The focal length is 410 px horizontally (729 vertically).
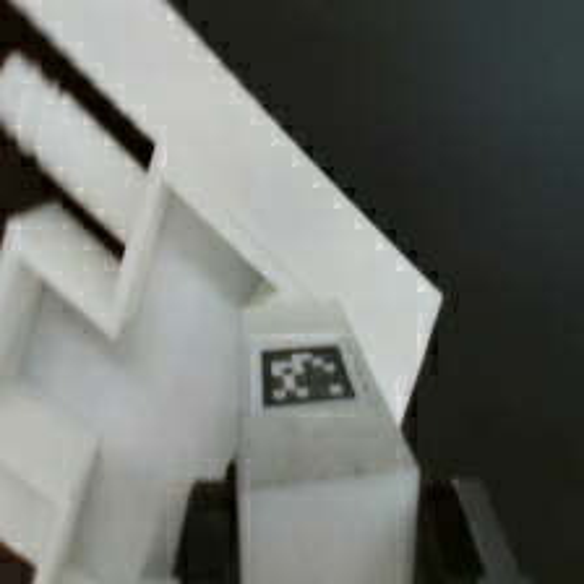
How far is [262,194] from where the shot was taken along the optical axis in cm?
13.1

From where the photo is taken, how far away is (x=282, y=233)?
0.133 meters

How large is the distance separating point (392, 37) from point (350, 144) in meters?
0.027

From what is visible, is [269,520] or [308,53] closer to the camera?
[269,520]

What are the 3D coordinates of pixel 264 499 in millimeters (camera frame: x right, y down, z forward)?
(-5, 19, 66)

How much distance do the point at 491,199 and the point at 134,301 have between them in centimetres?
13.9

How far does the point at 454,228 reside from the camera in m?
0.164

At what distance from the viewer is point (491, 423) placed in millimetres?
174

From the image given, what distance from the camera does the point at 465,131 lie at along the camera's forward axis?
160 millimetres

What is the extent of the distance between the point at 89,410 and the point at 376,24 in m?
0.138

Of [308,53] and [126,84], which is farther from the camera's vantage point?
[308,53]

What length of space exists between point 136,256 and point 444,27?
0.120m

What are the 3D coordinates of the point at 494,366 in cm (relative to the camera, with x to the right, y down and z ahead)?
(8.2, 1.8, 17.2)

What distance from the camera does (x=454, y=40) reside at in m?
0.156

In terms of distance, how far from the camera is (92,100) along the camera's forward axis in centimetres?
14.6

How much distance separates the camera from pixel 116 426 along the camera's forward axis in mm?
165

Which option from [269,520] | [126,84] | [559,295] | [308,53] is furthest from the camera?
[559,295]

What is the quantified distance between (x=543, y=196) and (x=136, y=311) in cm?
16.4

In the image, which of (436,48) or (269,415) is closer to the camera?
(269,415)

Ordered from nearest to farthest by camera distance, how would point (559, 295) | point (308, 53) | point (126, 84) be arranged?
point (126, 84) < point (308, 53) < point (559, 295)

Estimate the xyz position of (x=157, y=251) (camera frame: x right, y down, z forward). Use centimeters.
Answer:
(-5.3, -0.8, 15.8)

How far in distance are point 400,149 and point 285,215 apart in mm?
53

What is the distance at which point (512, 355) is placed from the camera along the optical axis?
0.564 feet
